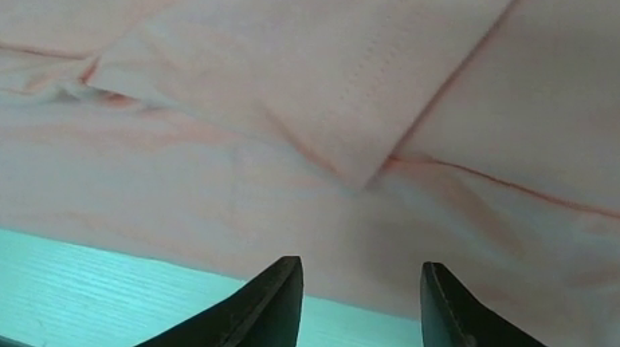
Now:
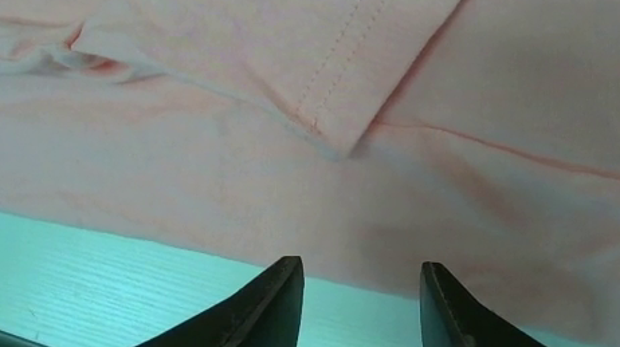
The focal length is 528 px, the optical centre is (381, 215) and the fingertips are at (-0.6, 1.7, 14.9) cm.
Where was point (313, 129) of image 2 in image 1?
[326, 163]
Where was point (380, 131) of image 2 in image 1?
[394, 167]
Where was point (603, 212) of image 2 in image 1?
[608, 249]
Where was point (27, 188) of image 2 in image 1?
[38, 208]
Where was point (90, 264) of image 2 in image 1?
[100, 279]
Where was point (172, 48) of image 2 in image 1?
[187, 87]
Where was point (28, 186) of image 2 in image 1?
[39, 207]
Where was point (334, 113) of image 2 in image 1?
[349, 149]
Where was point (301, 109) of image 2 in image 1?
[315, 144]
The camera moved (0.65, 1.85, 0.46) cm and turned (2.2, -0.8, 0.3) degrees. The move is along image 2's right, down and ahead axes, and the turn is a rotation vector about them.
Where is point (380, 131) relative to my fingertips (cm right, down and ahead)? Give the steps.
Same point in image 1: (394, 167)
Lens distortion: small
Without the rotation = (394, 167) rotated by (-2.2, 0.8, -0.3) degrees = (401, 187)
Disparity in y = 187 - 131 = 56 px
Pixels from centre = 187 - 215 = -28 px
Depth = (focal length * move down - pixels from centre * move ahead) / disparity = (528 * 1.85 - (-28) * 0.46) / 56 = (976.8 - (-12.88)) / 56 = 989.68 / 56 = 17.7 cm
Right of the camera = (x - centre x) * depth / focal length = (380 - 381) * 17.7 / 528 = 0.0 cm
Down from the camera = (y - centre y) * depth / focal length = (131 - 215) * 17.7 / 528 = -2.8 cm
From the fingertips = (right, down, depth) - fingertips = (0.0, -2.8, 17.7) - (-0.6, 1.7, 14.9) = (0.6, -4.5, 2.8) cm
Is that point where the fingertips would close? no
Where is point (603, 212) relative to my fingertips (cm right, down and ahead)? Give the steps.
Same point in image 1: (608, 249)
Lens distortion: small
Without the rotation = (608, 249) rotated by (-2.2, 0.8, -0.3) degrees = (618, 268)
Disparity in y = 268 - 212 = 56 px
Pixels from centre = 268 - 215 = 53 px
Depth = (focal length * move down - pixels from centre * move ahead) / disparity = (528 * 1.85 - 53 * 0.46) / 56 = (976.8 - 24.38) / 56 = 952.42 / 56 = 17.0 cm
Right of the camera = (x - centre x) * depth / focal length = (603 - 381) * 17.0 / 528 = 7.1 cm
Down from the camera = (y - centre y) * depth / focal length = (212 - 215) * 17.0 / 528 = -0.1 cm
From the fingertips = (right, down, depth) - fingertips = (7.1, -0.1, 17.0) - (-0.6, 1.7, 14.9) = (7.7, -1.8, 2.1) cm
Is that point where the fingertips would close? no
